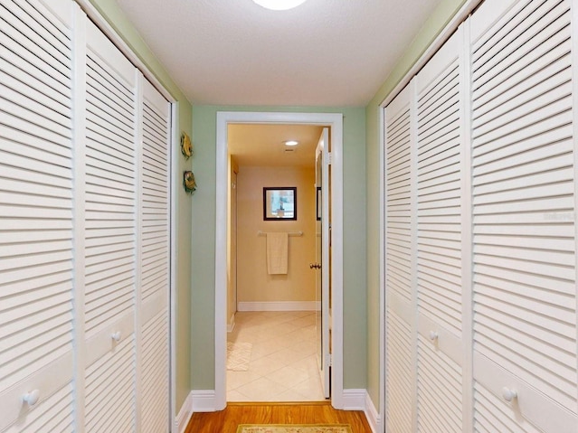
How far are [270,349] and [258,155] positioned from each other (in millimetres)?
2268

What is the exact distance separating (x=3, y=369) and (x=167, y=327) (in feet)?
4.60

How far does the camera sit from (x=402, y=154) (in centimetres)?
201

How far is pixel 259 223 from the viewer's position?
5.69 metres

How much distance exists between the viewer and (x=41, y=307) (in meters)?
1.03

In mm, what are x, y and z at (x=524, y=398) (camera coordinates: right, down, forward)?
(615, 475, 988)

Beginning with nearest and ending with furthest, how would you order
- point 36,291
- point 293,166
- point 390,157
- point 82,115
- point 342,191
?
point 36,291, point 82,115, point 390,157, point 342,191, point 293,166

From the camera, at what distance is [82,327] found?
48.9 inches

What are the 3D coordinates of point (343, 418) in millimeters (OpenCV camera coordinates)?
(376, 1405, 2619)

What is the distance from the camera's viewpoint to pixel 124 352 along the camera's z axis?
63.0 inches

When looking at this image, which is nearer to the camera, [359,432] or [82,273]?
[82,273]

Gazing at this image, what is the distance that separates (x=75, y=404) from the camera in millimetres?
1192

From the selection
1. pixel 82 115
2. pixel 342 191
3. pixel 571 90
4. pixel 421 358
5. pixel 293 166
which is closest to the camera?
pixel 571 90

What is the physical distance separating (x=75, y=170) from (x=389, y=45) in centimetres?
144

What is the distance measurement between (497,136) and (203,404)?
256cm

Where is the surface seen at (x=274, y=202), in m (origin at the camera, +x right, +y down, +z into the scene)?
(-0.22, -0.20, 5.69)

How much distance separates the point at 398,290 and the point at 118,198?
1492 millimetres

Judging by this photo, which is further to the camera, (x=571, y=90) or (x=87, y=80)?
(x=87, y=80)

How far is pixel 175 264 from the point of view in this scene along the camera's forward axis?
7.65 feet

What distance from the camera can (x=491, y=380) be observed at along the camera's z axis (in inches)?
45.2

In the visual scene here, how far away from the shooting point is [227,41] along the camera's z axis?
1.73 metres

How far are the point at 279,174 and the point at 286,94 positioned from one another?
127 inches
